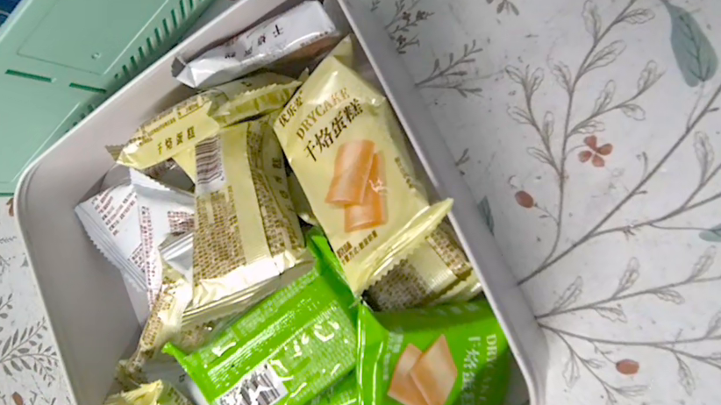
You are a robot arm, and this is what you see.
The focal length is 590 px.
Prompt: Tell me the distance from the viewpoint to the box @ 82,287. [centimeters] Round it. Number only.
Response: 29

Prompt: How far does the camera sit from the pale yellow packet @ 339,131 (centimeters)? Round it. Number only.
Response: 23

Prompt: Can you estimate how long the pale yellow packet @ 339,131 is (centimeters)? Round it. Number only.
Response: 8

